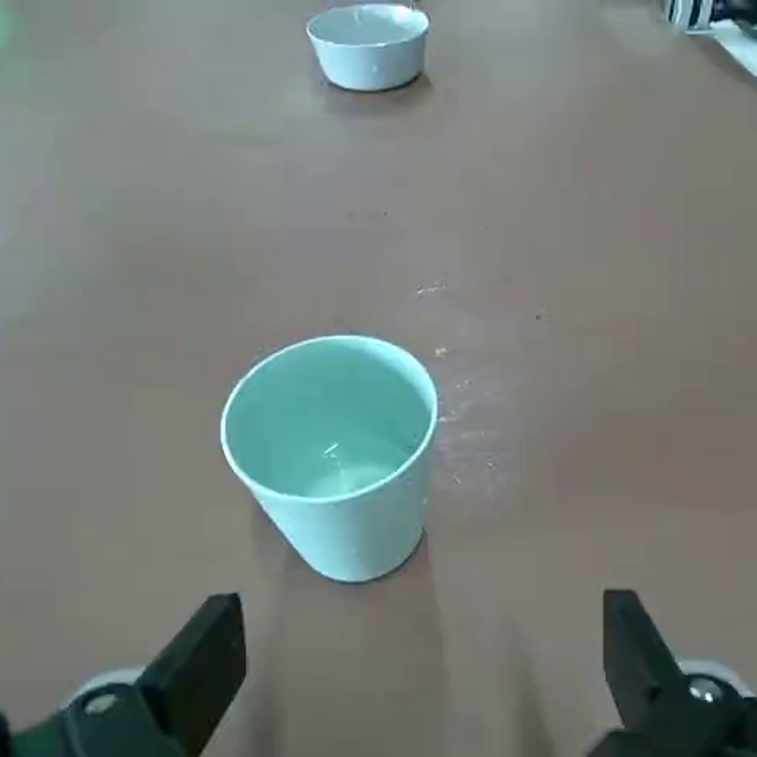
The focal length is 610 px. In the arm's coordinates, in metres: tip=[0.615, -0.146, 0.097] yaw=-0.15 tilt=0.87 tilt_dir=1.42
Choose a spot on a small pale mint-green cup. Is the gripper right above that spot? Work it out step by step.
Small pale mint-green cup: pixel (328, 421)
Where the gripper would land: (442, 707)
Offset right in the picture: about -0.051 m
Offset up in the picture: about 0.107 m
Picture right, in the arm's axes = (cos(yaw), sin(yaw)) = (cos(-0.15), sin(-0.15)) = (0.989, -0.149)
Picture up, in the arm's axes = (-sin(yaw), cos(yaw)) = (0.149, 0.989)
Move = offset right * picture right + offset up * picture up = -0.051 * (0.989, -0.149) + 0.107 * (0.149, 0.989) = (-0.034, 0.113) m
Goal = tip + move = (0.615, -0.146) + (-0.034, 0.113) = (0.581, -0.033) m
Length of the move = sqrt((-0.034)^2 + 0.113^2) = 0.118 m
Lined up (within 0.02 m)? 0.118 >= 0.02, so no
